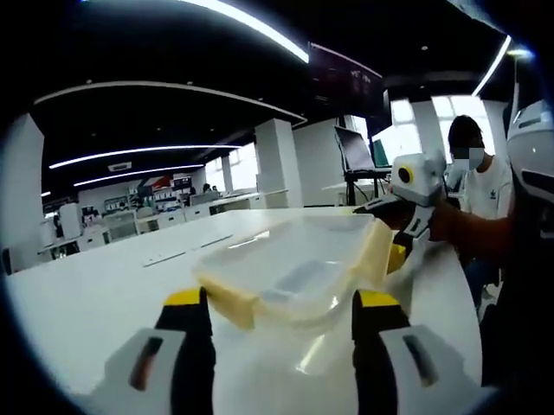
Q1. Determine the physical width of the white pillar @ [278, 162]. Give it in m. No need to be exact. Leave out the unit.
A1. 1.0

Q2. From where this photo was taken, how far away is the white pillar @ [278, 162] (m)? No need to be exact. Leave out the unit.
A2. 4.4

